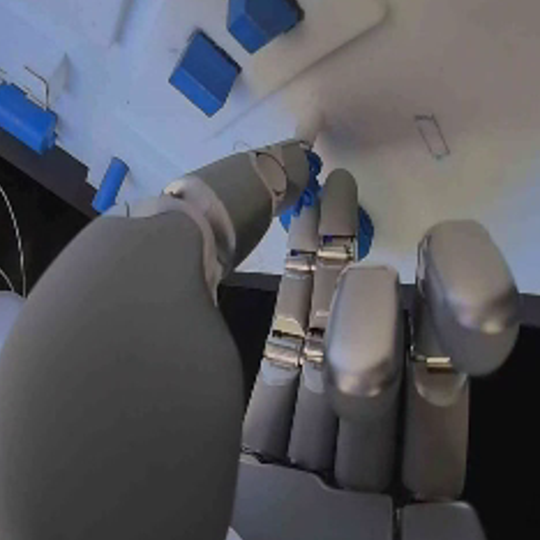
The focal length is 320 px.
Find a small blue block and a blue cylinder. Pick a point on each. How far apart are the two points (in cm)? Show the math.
Small blue block: pixel (204, 72), depth ≈ 10.7 cm
Blue cylinder: pixel (107, 192), depth ≈ 24.4 cm
Gap in the image plane ≈ 8.9 cm
Depth gap = 24.4 − 10.7 = 13.7 cm
Distance = √(gap in the image plane² + depth gap²) = √(8.9² + 13.7²) = 16.3 cm
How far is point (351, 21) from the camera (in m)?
0.08
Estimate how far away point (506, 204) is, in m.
0.11
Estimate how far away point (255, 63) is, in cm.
10.8
